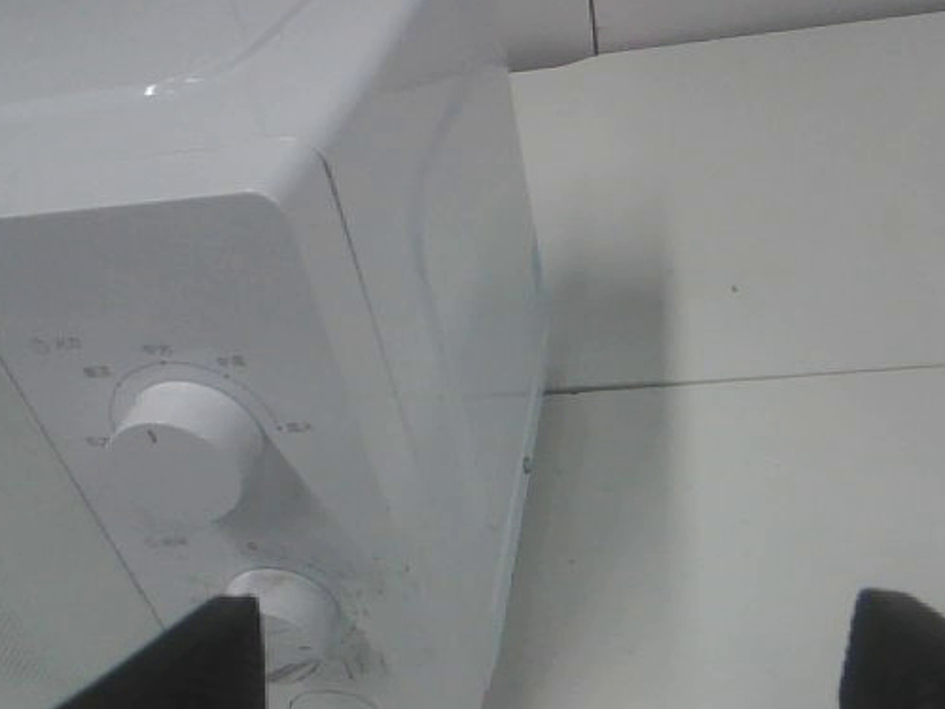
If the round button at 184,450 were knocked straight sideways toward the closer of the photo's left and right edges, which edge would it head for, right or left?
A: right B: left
B
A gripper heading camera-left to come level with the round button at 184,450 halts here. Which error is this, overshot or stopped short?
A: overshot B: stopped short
B
